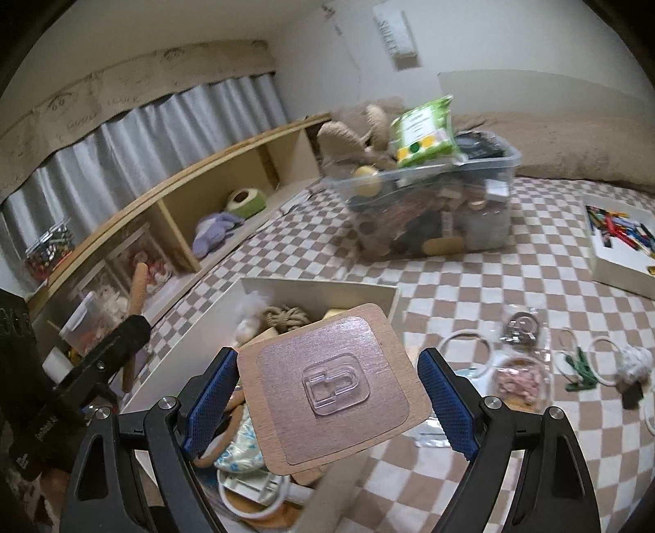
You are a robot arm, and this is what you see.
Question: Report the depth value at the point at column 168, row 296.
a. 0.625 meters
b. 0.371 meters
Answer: a. 0.625 meters

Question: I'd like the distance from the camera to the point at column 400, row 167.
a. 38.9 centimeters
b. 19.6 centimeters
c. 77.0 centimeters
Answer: a. 38.9 centimeters

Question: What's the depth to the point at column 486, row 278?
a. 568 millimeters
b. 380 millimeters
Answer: b. 380 millimeters

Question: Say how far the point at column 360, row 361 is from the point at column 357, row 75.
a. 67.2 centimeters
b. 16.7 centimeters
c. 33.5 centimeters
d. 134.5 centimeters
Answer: d. 134.5 centimeters

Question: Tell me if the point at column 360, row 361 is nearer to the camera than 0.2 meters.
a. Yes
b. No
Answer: a. Yes

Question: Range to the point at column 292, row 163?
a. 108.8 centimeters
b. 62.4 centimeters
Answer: a. 108.8 centimeters

